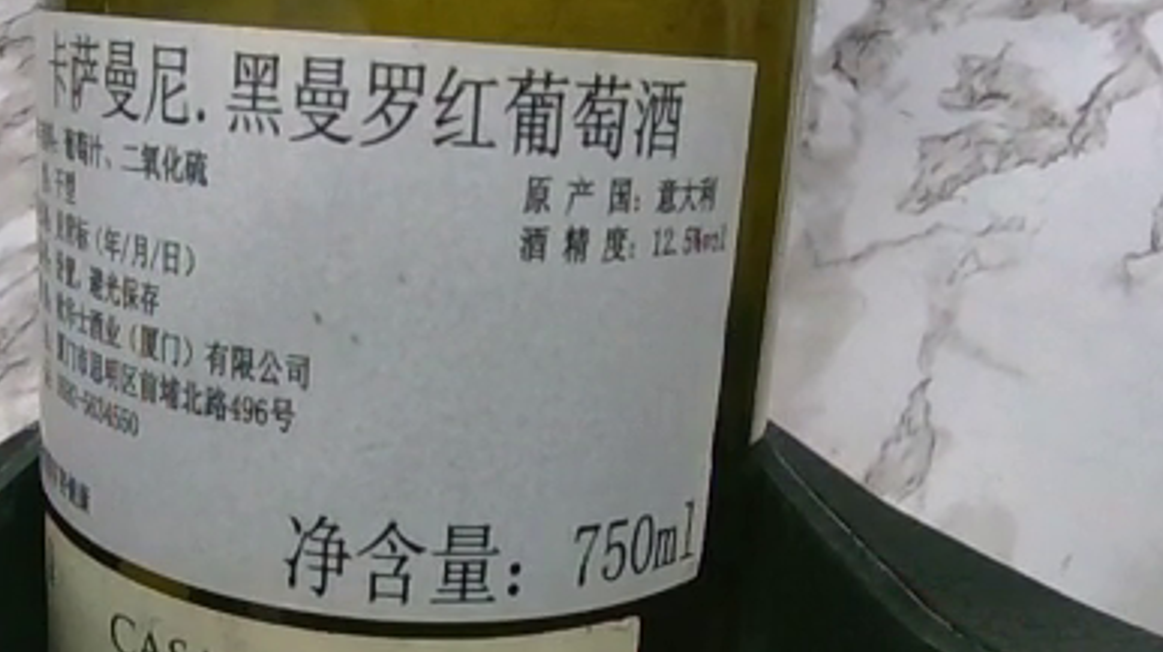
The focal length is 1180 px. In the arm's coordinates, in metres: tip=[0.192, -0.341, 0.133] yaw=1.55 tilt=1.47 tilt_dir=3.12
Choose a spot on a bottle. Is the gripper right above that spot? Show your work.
Bottle: at (425, 13)
Spot straight below the gripper: (404, 440)
Gap right in the picture ≈ 0.001 m
Gap up in the picture ≈ -0.002 m
Picture right, in the arm's axes = (cos(yaw), sin(yaw)) = (cos(1.55), sin(1.55)) = (0.021, 1.000)
Picture up, in the arm's axes = (-sin(yaw), cos(yaw)) = (-1.000, 0.021)
Move = gap right × picture right + gap up × picture up = 0.001 × (0.021, 1.000) + (-0.002) × (-1.000, 0.021) = (0.002, 0.001) m
New position = tip + move = (0.192, -0.341) + (0.002, 0.001) = (0.194, -0.340) m
Distance to move = √(0.002² + 0.001²) = 0.002 m
Lined up (within 0.02 m)? 0.002 < 0.02, so yes
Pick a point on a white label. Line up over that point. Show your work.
White label: at (383, 298)
Spot straight below the gripper: (404, 440)
Gap right in the picture ≈ -0.002 m
Gap up in the picture ≈ -0.019 m (measured parallel to the ground, though from here the point appears above the landing spot)
Picture right, in the arm's axes = (cos(yaw), sin(yaw)) = (cos(1.55), sin(1.55)) = (0.021, 1.000)
Picture up, in the arm's axes = (-sin(yaw), cos(yaw)) = (-1.000, 0.021)
Move = gap right × picture right + gap up × picture up = -0.002 × (0.021, 1.000) + (-0.019) × (-1.000, 0.021) = (0.019, -0.002) m
New position = tip + move = (0.192, -0.341) + (0.019, -0.002) = (0.211, -0.343) m
Distance to move = √(0.019² + (-0.002)²) = 0.019 m
Lined up already (within 0.02 m)? 0.019 < 0.02, so yes
